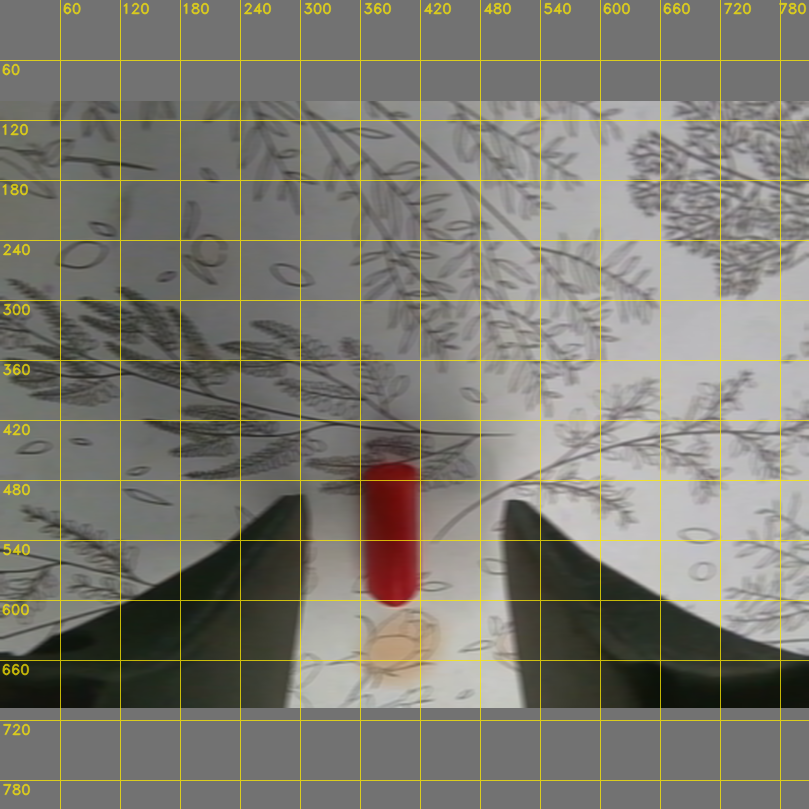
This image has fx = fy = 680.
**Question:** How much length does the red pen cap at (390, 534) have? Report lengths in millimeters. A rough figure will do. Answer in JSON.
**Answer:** {"value_mm": 34}

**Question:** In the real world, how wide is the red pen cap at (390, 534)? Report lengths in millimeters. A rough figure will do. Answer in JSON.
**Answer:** {"value_mm": 13}

